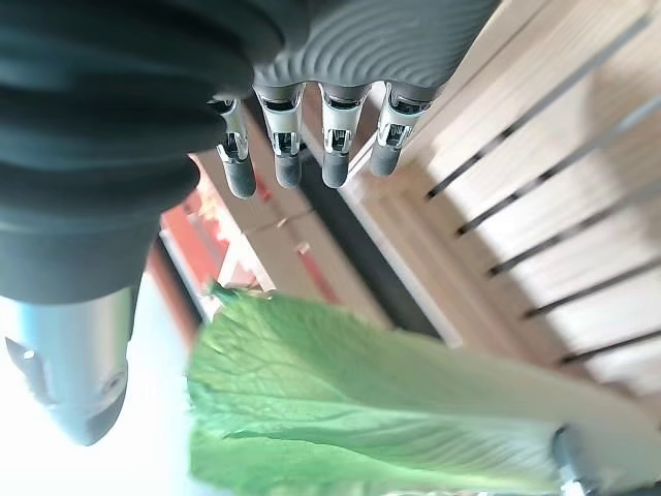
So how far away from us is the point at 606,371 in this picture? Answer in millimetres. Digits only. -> 457
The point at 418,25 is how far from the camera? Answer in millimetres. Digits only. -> 69
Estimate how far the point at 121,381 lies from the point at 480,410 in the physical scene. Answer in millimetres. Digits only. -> 101
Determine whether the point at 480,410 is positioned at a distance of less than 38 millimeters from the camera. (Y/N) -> N
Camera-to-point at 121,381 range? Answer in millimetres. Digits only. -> 91
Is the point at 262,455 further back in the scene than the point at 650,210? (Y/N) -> N
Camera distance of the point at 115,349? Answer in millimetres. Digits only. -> 84
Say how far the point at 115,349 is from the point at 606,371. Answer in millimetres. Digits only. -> 608
